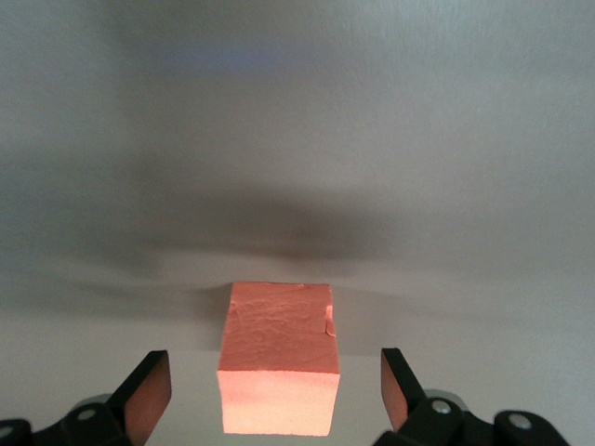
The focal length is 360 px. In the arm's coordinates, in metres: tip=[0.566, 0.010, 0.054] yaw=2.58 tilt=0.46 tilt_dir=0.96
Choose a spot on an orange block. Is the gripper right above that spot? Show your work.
Orange block: at (277, 373)
Going straight down, the gripper lands at: (276, 355)
Offset right in the image ≈ 0.001 m
Offset up in the image ≈ 0.003 m
Image right, in the arm's axes = (cos(yaw), sin(yaw)) = (cos(2.58), sin(2.58)) = (-0.846, 0.533)
Image up, in the arm's axes = (-sin(yaw), cos(yaw)) = (-0.533, -0.846)
Move = offset right × image right + offset up × image up = 0.001 × (-0.846, 0.533) + 0.003 × (-0.533, -0.846) = (-0.002, -0.002) m
New position = tip + move = (0.566, 0.010) + (-0.002, -0.002) = (0.564, 0.008) m
Distance to move = √((-0.002)² + (-0.002)²) = 0.003 m
Lined up (within 0.02 m)? 0.003 < 0.02, so yes
